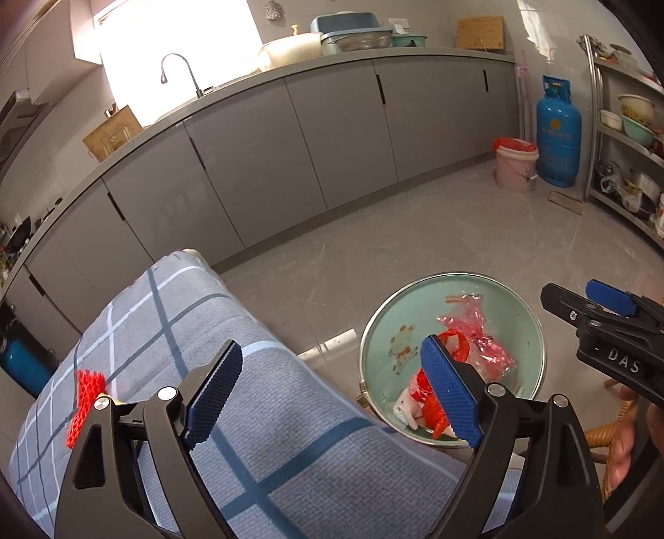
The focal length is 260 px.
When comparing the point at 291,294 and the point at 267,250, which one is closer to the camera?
the point at 291,294

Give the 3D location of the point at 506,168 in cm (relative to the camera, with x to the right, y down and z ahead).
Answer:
(90.0, -52.5, 100.0)

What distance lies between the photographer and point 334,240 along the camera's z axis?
114.6 cm

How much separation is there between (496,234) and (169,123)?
137.5 centimetres

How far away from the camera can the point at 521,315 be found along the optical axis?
0.797 feet

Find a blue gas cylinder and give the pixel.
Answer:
(558,132)

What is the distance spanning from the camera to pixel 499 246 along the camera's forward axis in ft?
2.79

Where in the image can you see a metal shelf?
(622, 137)

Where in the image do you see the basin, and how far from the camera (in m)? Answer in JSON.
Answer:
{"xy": [510, 315], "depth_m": 0.266}

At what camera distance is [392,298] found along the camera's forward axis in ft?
1.05

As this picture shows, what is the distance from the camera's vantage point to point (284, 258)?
3.760 feet

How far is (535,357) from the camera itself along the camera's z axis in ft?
0.68

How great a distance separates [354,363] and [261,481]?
0.61 metres

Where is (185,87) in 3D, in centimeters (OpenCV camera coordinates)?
(-79.0, -101.6, 97.0)

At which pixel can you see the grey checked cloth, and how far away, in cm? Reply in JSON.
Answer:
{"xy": [291, 435], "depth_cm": 13.7}

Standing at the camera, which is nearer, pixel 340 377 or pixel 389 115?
pixel 340 377

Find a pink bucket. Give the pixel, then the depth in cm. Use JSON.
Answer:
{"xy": [515, 170], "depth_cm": 95.9}

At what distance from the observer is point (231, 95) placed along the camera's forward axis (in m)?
0.75

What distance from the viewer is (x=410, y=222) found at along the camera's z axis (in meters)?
1.11

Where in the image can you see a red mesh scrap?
(85, 398)

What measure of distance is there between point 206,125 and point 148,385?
941mm

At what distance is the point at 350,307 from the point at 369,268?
0.19 meters
